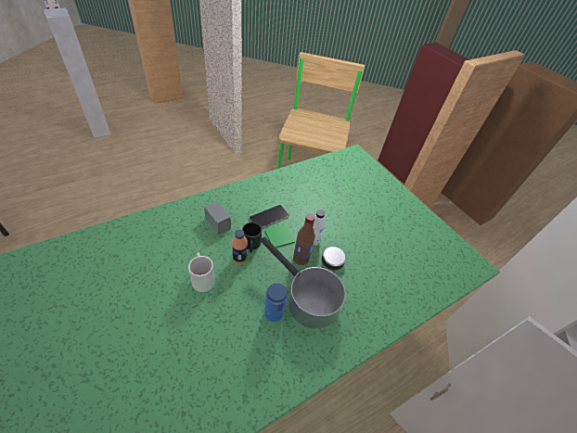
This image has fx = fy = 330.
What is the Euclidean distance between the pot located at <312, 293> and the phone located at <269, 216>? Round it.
14 in
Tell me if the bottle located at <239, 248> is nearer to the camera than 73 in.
yes
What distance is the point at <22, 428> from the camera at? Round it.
31 in
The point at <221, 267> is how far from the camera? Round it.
45 in
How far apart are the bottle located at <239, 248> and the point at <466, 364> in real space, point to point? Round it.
31 in
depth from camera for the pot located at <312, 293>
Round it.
44 in
